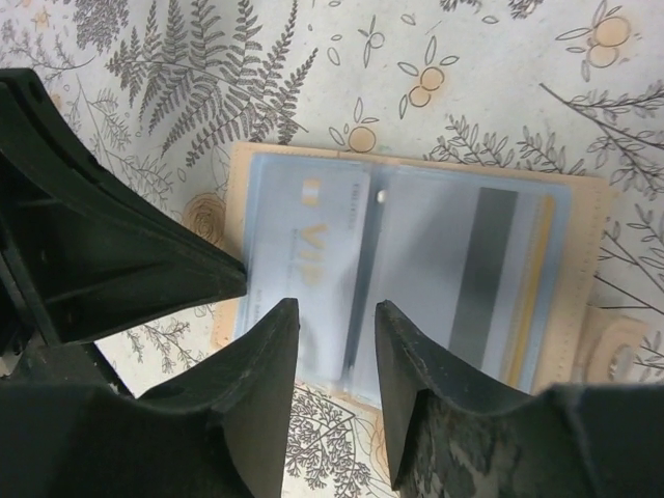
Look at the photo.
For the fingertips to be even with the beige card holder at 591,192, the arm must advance 0.029 m.
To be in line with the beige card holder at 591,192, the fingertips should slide 0.085 m right.
